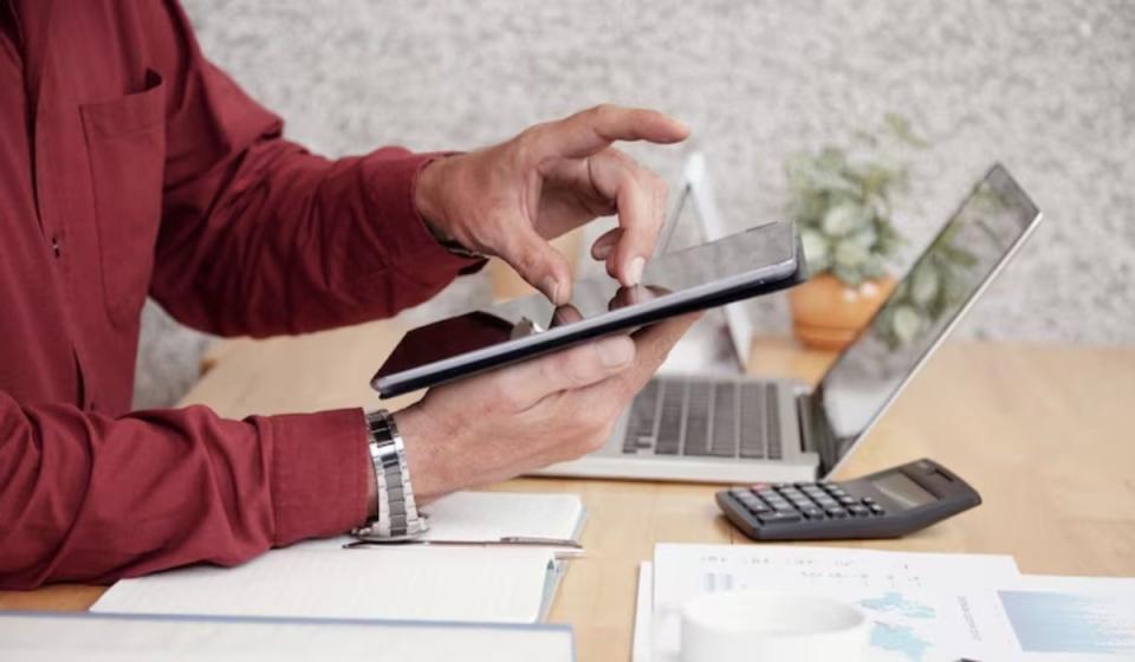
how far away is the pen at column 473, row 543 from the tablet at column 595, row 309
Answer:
About 15.0 centimetres apart.
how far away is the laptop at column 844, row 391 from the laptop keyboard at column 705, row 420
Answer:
About 9.8 centimetres apart.
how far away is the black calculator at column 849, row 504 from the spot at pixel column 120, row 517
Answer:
About 42.3 centimetres apart.
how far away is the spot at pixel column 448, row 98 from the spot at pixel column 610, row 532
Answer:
About 71.4 centimetres apart.
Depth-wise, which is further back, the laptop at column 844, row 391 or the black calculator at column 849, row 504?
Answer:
That would be the laptop.
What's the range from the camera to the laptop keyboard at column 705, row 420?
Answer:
I'd estimate 166.6 centimetres.
